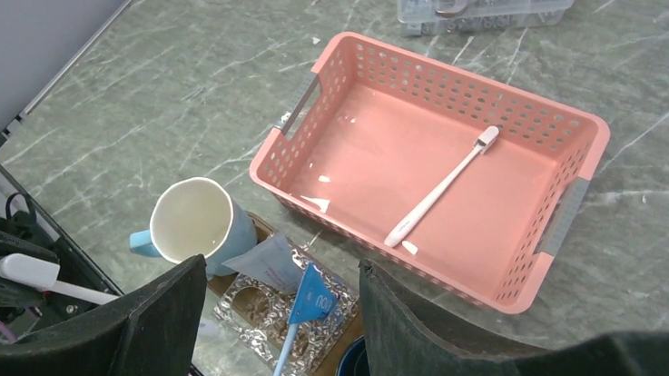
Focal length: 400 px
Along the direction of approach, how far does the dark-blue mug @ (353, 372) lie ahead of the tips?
That'd be 3.4 cm.

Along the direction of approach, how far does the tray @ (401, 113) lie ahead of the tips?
That'd be 33.9 cm.

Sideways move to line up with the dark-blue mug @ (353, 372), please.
5.6 cm right, more or less.

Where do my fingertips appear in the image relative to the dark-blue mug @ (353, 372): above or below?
The fingertips appear above the dark-blue mug @ (353, 372) in the image.

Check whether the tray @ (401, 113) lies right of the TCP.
Yes.

